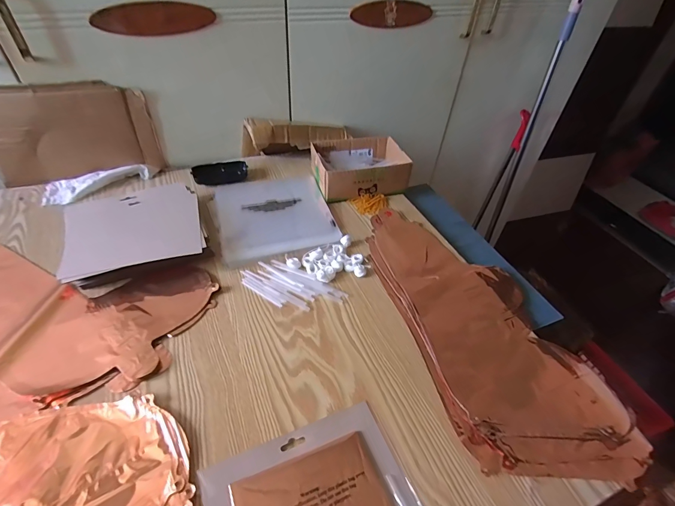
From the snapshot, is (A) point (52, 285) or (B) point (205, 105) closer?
(A) point (52, 285)

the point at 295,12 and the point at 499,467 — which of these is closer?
the point at 499,467

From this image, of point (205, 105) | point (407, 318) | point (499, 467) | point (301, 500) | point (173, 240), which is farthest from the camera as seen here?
point (205, 105)

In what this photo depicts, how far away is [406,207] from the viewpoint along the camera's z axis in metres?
0.717

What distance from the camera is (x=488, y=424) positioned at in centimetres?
41.7

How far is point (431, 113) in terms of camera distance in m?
1.005

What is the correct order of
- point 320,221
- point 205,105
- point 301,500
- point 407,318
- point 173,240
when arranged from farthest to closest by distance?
point 205,105, point 320,221, point 173,240, point 407,318, point 301,500

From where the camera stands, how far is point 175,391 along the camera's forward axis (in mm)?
425

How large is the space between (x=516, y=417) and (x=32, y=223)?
82.0 cm

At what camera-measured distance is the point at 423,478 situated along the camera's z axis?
0.376 metres

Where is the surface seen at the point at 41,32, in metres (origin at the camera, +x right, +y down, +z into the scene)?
(-0.471, -0.351, 0.560)

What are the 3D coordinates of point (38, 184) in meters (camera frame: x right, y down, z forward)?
(-0.592, -0.136, 0.696)

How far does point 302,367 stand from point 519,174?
1.531 meters

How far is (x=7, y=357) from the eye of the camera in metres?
0.448

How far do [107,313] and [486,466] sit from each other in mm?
519

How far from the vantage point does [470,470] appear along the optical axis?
1.258ft

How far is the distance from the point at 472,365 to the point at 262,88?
67.5 centimetres

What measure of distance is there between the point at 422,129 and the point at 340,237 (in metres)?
0.578

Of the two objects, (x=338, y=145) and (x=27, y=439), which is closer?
(x=27, y=439)

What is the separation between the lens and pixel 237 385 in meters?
0.435

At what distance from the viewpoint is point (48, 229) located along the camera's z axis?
62.1 centimetres

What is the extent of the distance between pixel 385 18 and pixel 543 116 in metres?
0.911

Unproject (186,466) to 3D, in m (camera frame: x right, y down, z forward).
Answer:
(-0.157, 0.222, 0.366)
